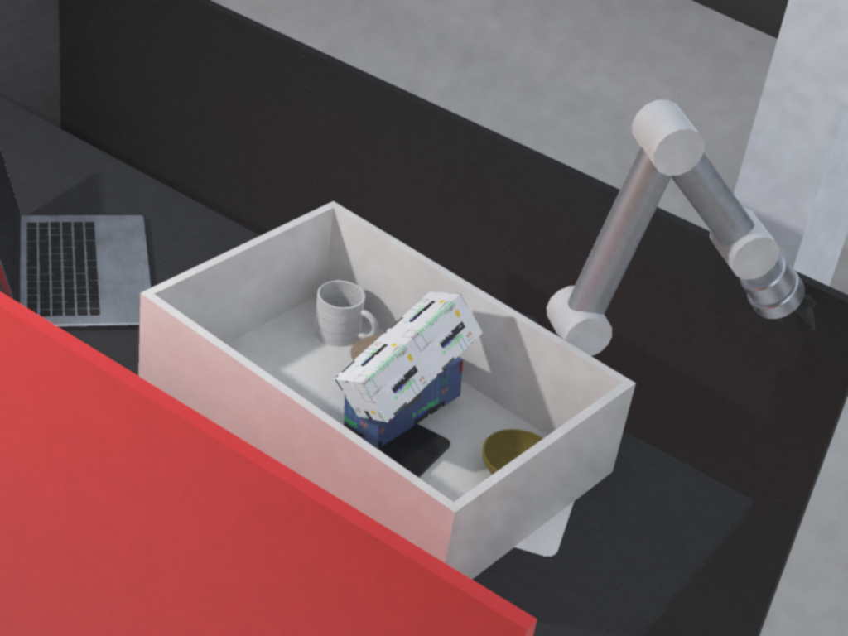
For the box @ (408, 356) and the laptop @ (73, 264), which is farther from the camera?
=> the laptop
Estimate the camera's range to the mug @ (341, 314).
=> approximately 2.45 m
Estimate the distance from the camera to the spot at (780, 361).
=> approximately 2.55 m
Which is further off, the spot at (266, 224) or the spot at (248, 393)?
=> the spot at (266, 224)
